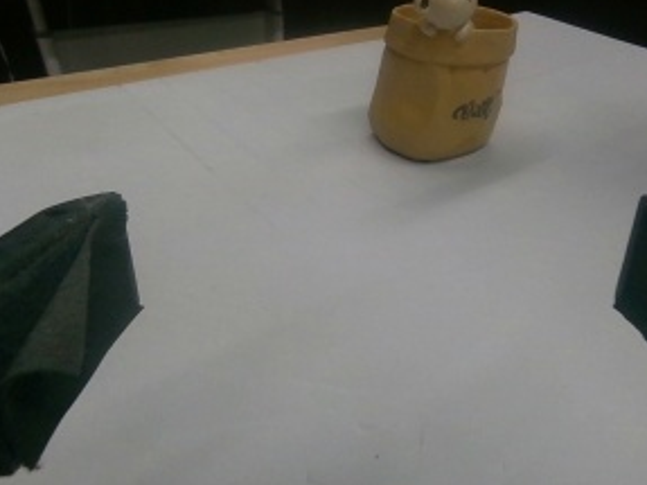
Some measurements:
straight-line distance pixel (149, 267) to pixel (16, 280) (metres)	0.24
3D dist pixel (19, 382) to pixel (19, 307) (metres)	0.01
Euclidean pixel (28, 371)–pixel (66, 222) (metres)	0.02
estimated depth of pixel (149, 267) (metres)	0.29
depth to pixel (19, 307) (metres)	0.06
